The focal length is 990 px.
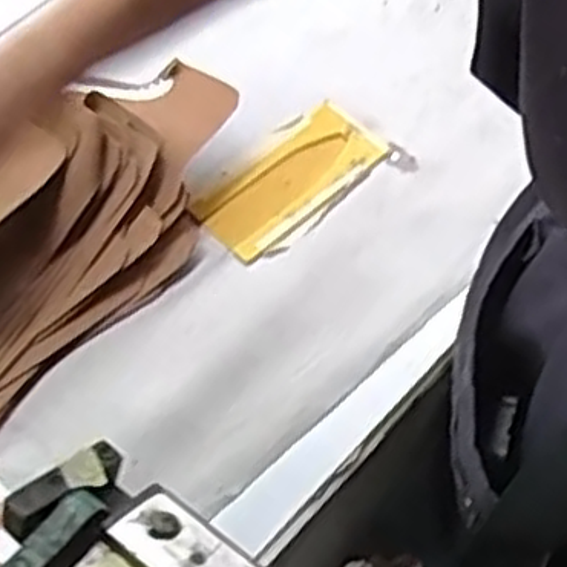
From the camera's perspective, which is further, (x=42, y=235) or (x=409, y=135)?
(x=409, y=135)

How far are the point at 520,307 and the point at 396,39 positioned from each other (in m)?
0.388

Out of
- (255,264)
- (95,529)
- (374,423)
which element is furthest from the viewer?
(255,264)

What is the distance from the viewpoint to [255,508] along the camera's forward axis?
0.582 m

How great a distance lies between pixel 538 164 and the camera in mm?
350

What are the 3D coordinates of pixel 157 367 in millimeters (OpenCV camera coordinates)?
(-82, 54, 645)

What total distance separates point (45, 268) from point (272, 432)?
0.181 m

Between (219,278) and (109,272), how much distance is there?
0.073 meters

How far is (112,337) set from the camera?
655 millimetres

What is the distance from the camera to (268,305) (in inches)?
25.92

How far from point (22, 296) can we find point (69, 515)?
0.716 ft

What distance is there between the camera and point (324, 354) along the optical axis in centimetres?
63.4

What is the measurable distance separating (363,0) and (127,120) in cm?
25.1

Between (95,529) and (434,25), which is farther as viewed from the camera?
(434,25)

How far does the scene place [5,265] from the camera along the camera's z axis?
629 mm

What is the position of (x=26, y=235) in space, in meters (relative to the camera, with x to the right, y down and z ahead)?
(-0.163, -0.031, 0.636)

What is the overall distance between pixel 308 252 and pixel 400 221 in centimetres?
6.9

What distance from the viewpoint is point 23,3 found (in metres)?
0.840

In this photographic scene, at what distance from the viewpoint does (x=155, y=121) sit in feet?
2.214

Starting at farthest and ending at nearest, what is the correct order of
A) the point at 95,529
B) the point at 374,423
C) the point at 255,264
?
the point at 255,264, the point at 374,423, the point at 95,529

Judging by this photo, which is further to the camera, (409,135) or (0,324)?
(409,135)

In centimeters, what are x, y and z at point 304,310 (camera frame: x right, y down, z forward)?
(1.4, 1.8, 65.7)

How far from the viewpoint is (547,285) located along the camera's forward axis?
1.457ft
